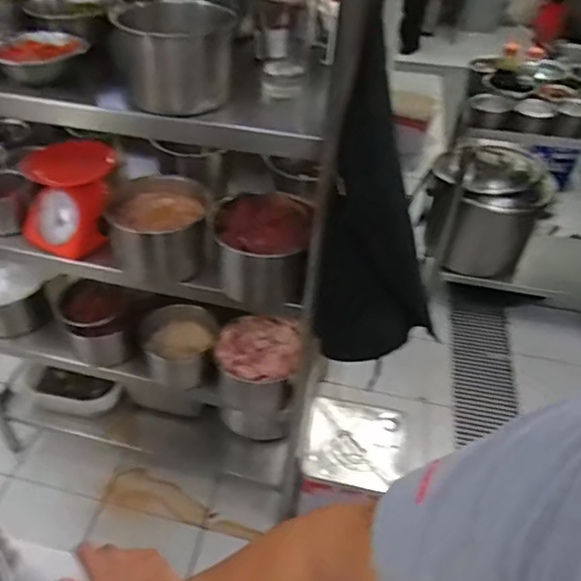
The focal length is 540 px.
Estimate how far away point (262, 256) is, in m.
0.890
